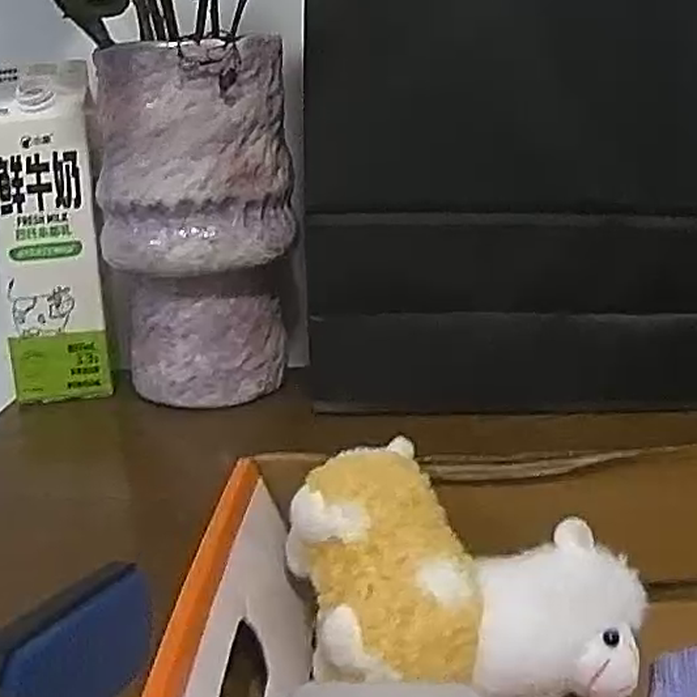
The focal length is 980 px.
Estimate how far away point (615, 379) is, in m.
0.617
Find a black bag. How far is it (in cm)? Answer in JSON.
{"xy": [505, 58], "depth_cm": 57.5}
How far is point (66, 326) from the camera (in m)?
0.636
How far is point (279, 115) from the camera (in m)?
0.621
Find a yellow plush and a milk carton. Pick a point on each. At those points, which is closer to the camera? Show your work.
Yellow plush: at (374, 542), depth ≈ 32.8 cm
Milk carton: at (39, 164), depth ≈ 60.5 cm
Compare the depths: 32.8 < 60.5
Closer to the camera: yellow plush
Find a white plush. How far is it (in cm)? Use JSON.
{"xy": [562, 612], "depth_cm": 32.7}
